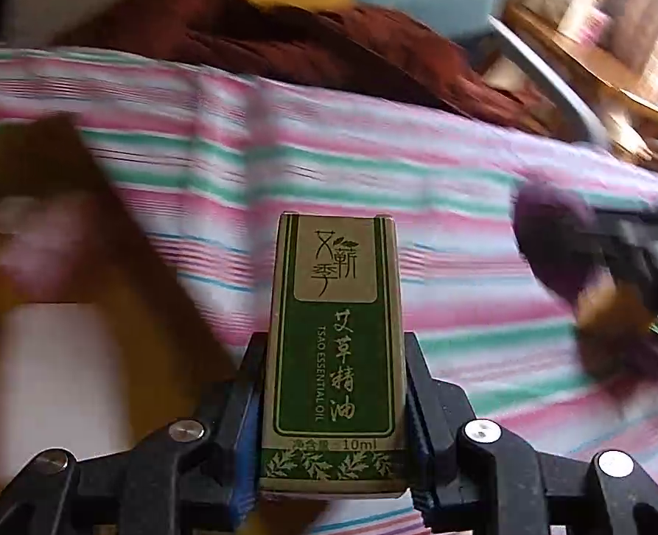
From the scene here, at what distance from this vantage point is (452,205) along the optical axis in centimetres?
38.8

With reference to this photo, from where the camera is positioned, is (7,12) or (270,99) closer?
(270,99)

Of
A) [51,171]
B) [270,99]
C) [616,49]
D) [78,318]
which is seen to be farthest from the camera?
[616,49]

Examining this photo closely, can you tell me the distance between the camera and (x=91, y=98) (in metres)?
0.34

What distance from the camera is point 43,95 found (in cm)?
32.6

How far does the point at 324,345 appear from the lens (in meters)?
0.10

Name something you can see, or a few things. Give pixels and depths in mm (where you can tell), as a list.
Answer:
- brown container (105, 224): 240 mm
- purple packet (553, 233)
- green essential-oil box (335, 351): 100 mm

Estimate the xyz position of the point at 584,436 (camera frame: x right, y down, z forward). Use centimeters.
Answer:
(17.7, 12.3, 26.6)

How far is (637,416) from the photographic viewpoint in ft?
0.95

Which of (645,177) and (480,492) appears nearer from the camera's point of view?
(480,492)

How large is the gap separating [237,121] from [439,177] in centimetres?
19.4

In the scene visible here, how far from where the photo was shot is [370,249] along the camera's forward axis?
0.373ft

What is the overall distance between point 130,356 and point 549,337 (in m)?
0.29

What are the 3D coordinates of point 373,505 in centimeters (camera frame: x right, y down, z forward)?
(2.2, 12.0, 20.5)

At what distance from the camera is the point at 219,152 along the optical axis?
1.142 ft

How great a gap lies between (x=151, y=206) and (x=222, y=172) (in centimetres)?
7.1

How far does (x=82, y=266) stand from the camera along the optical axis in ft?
0.76

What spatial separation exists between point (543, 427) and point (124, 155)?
1.162 ft
